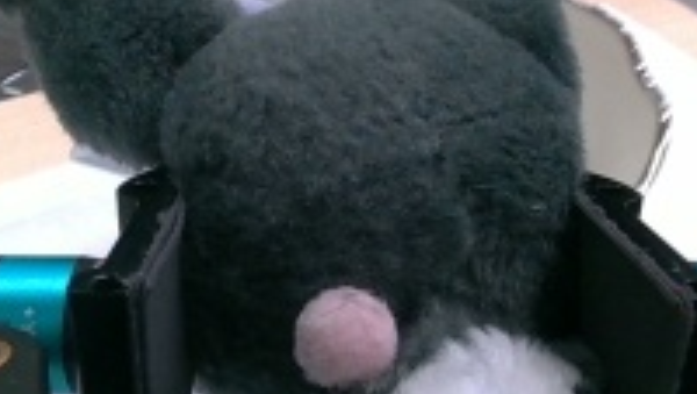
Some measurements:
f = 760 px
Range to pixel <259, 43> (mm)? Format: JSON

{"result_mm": 87}

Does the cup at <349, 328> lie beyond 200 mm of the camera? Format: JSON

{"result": null}

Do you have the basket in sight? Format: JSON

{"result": false}

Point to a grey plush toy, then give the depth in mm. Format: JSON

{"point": [378, 190], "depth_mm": 79}

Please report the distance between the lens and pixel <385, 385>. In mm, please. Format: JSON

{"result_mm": 78}

